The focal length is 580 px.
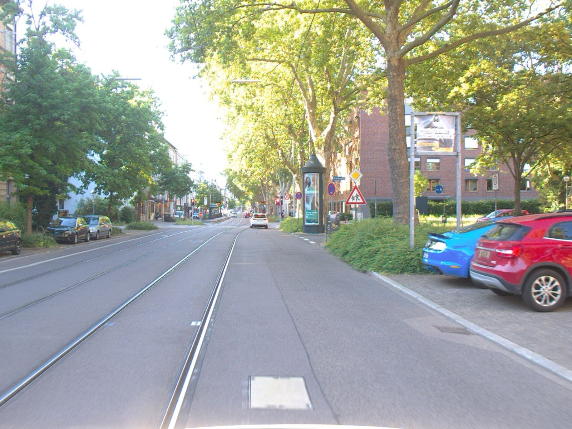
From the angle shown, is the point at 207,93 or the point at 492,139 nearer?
the point at 492,139

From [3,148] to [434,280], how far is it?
2096 cm

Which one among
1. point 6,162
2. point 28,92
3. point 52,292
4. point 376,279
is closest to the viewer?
point 52,292

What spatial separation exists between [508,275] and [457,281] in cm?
336

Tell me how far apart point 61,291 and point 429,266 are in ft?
25.1

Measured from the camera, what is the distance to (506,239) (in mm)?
9772

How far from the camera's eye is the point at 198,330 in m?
7.42

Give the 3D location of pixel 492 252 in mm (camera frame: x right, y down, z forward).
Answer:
(3514, 613, 9959)

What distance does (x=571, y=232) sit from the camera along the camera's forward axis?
9699mm

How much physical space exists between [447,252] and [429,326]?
158 inches

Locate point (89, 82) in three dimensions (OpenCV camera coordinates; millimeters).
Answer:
(-8860, -5642, 25701)

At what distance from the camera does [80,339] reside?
22.3 ft

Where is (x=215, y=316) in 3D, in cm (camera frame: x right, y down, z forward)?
(-104, 142, 839)

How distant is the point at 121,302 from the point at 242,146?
4971 centimetres

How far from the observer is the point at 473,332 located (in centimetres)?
825

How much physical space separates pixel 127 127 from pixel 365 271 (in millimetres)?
31346

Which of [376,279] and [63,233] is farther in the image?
[63,233]

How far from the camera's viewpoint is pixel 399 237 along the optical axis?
16.5 meters

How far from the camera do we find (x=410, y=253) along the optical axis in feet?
48.7

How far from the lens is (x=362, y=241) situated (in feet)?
56.9

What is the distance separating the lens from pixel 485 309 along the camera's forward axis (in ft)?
31.8

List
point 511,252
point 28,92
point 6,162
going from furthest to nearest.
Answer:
point 28,92
point 6,162
point 511,252

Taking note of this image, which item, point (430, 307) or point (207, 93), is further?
point (207, 93)
